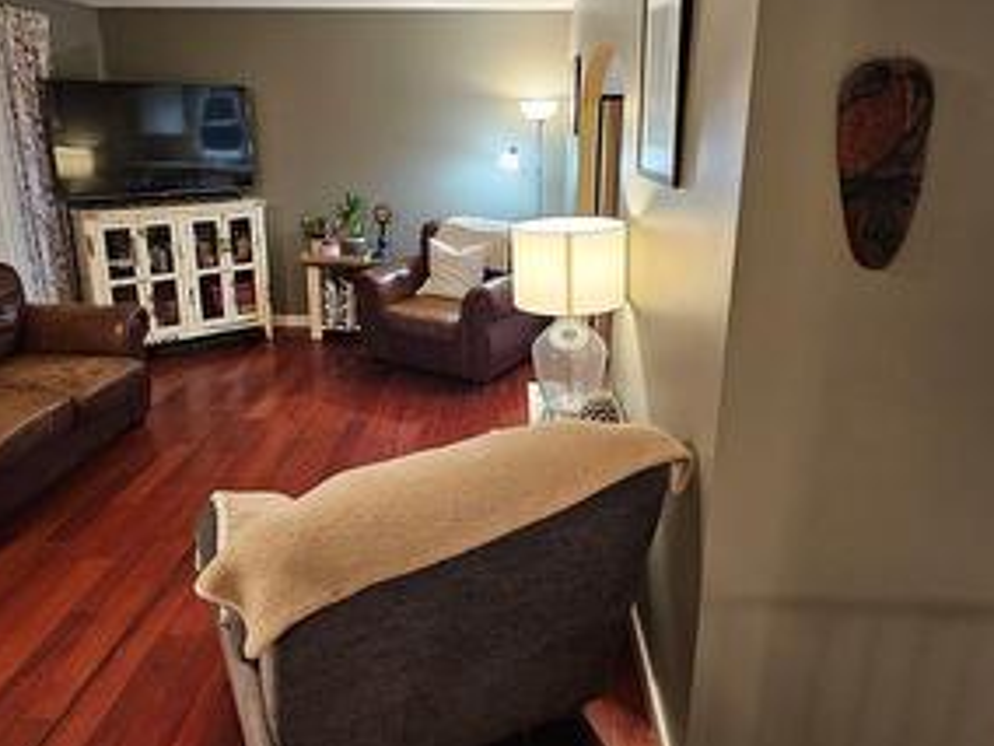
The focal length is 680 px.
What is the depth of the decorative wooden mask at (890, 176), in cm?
114.4
